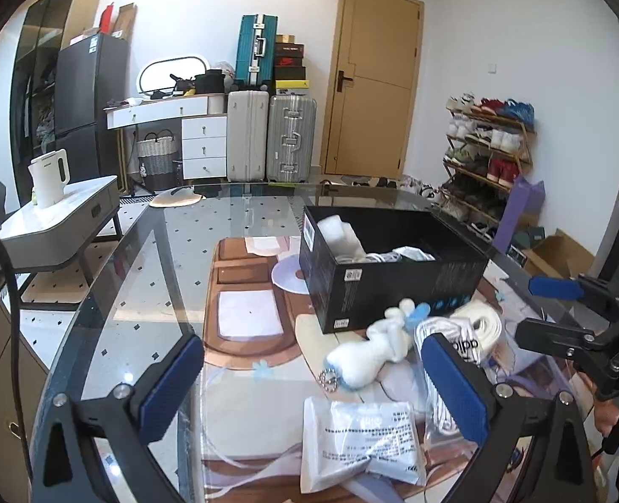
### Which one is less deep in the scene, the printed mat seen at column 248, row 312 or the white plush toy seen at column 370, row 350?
white plush toy

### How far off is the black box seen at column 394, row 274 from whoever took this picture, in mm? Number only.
202

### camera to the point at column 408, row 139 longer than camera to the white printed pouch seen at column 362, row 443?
yes

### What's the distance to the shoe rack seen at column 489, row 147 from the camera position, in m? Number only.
1.257

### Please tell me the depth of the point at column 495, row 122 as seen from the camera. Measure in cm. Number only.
123.0

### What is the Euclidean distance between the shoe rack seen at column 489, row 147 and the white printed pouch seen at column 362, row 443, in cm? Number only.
175.6

